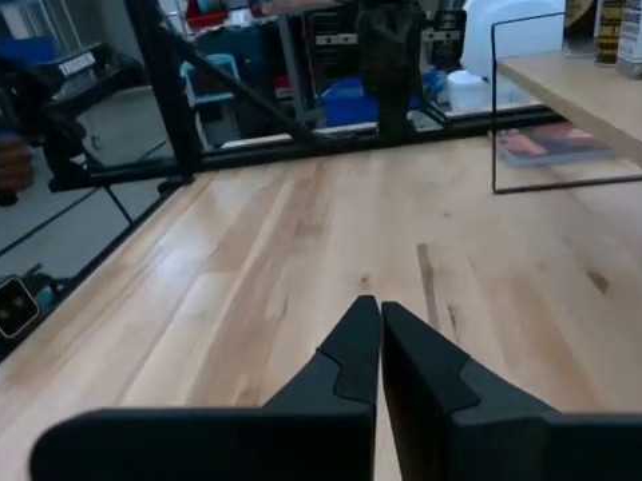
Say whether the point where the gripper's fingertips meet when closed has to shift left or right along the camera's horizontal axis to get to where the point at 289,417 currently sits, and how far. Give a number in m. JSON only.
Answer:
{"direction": "left", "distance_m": 0.018}

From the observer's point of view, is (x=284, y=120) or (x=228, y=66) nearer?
(x=284, y=120)

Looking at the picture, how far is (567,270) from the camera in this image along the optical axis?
1.151 ft

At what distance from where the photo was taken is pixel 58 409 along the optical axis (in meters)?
0.317

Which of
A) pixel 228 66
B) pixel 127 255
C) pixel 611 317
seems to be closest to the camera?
pixel 611 317

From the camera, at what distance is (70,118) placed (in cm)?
77.7

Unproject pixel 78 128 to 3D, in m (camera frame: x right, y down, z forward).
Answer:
(-0.441, -0.203, 0.805)

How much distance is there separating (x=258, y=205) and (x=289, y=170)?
0.126 meters

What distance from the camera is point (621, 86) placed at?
0.896 ft

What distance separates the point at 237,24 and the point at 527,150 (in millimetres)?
2271

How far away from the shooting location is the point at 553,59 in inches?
15.19

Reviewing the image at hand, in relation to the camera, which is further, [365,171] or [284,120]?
[284,120]

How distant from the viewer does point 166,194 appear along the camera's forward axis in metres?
0.706

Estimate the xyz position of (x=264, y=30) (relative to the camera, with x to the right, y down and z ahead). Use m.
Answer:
(-0.324, -1.209, 2.509)

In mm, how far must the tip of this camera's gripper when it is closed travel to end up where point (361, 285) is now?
280

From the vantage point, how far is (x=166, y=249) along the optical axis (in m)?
0.522

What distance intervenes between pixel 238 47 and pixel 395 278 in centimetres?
242.2

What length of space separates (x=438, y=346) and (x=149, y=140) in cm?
389.8

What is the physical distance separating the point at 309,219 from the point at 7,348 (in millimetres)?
319

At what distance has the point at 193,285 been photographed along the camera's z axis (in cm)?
43.9

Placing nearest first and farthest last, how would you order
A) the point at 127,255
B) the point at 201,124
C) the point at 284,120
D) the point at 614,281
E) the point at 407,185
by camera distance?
the point at 614,281
the point at 127,255
the point at 407,185
the point at 284,120
the point at 201,124

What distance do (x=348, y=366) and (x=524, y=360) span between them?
0.828 ft

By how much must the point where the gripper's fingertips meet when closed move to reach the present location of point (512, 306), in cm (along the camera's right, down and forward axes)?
(13.2, 3.1, 21.7)

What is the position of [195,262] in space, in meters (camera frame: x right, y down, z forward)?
(-0.137, 0.024, 0.482)

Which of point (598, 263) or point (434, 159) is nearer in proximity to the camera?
point (598, 263)

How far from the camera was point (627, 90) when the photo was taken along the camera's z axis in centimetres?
26.1

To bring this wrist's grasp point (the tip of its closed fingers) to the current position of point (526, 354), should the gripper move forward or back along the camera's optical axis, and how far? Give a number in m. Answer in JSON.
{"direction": "forward", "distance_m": 0.174}
